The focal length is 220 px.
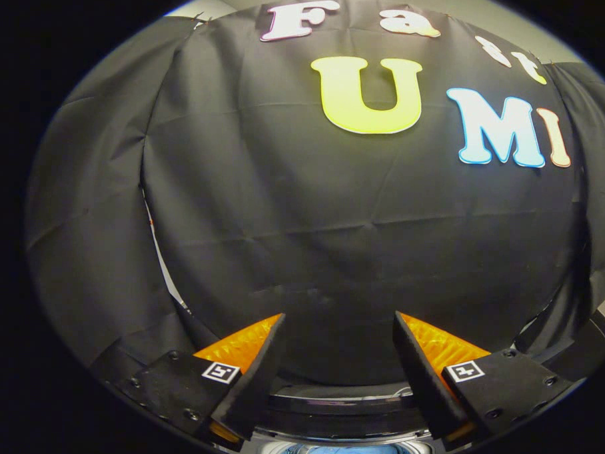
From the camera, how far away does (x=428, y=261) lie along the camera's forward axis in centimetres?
54.0

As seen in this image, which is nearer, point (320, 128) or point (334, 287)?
point (320, 128)

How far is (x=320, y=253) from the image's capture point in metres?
0.560

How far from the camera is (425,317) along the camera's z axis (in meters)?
0.562

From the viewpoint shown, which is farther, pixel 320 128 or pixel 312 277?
pixel 312 277

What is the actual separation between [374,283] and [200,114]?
0.711 metres

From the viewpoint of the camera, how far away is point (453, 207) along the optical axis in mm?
503

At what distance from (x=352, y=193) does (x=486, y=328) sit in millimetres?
790

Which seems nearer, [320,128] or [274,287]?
[320,128]

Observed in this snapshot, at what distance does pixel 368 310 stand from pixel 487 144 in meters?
0.692

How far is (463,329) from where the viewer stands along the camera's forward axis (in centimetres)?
54.7

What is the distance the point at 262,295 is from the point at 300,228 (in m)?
0.237

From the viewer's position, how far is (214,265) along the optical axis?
20.83 inches

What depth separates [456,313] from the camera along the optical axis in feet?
1.792

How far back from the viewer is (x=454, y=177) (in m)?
0.487

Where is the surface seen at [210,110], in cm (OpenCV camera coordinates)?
(-26.0, -34.3, 45.7)

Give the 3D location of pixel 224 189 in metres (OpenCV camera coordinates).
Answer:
(-0.195, -0.104, 0.507)
